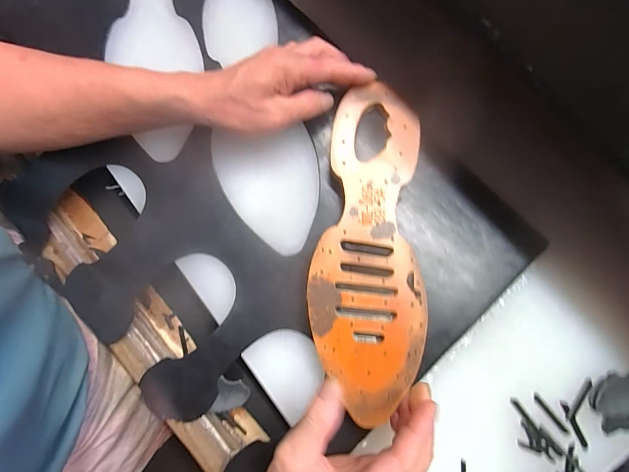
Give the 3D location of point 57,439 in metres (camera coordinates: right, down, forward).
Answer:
(-0.218, 0.172, 0.285)

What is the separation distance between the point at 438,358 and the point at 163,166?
31.9 centimetres

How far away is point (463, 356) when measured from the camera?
0.309 meters

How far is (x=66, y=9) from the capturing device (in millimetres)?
375

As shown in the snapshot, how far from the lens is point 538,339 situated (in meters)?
0.311

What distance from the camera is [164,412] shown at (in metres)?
0.326

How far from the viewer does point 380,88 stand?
31.4cm

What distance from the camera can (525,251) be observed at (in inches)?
12.49

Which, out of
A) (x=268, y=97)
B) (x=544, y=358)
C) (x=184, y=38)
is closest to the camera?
(x=268, y=97)

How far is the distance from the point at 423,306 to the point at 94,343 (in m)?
0.335

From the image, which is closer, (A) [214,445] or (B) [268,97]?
(B) [268,97]

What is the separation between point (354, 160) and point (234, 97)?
0.115 metres

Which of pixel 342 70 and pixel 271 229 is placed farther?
pixel 271 229

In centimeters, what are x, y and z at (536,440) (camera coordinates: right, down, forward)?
(19.5, 18.0, 29.6)

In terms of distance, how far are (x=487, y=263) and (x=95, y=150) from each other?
0.399 metres

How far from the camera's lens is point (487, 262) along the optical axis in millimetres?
316

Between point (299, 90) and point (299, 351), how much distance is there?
0.768ft

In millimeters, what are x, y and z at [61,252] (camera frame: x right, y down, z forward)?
(-259, 17, 343)

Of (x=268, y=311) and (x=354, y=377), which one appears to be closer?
(x=354, y=377)

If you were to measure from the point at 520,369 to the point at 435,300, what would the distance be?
0.099 meters

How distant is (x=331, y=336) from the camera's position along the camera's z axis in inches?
11.24

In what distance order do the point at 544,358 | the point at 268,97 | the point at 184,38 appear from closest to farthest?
the point at 268,97 < the point at 544,358 < the point at 184,38

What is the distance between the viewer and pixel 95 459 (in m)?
0.359
